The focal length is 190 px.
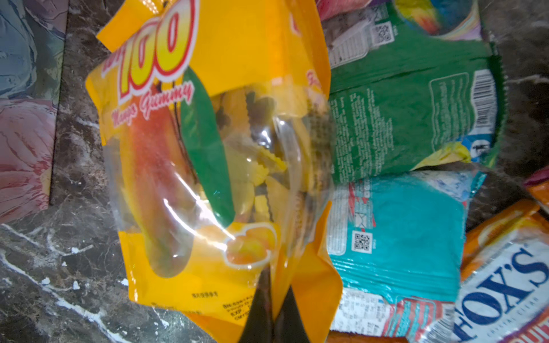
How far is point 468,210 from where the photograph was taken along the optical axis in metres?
0.15

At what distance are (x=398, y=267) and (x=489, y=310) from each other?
78 millimetres

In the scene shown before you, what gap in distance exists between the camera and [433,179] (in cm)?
12.7

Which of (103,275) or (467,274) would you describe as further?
(103,275)

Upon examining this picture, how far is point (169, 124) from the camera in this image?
79mm

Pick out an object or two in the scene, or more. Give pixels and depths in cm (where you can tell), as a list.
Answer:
- teal packet (398, 237): 12.2 cm
- green packet (409, 119): 11.3 cm
- yellow mango gummy packet (208, 149)

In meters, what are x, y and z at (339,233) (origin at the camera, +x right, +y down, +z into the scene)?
(0.044, 0.040, 0.129)

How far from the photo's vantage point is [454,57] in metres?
0.11

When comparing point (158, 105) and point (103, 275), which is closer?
point (158, 105)

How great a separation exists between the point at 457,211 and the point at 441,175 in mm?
23

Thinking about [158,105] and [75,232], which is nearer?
[158,105]

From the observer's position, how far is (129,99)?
0.291 ft

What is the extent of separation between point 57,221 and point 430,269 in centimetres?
33.3

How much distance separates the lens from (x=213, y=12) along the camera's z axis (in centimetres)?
7.1

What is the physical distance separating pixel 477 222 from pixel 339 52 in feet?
0.53

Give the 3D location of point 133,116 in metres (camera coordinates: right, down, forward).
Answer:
(-0.065, -0.023, 0.088)

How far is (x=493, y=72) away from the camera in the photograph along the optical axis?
110 mm

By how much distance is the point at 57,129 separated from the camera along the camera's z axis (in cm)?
18.6
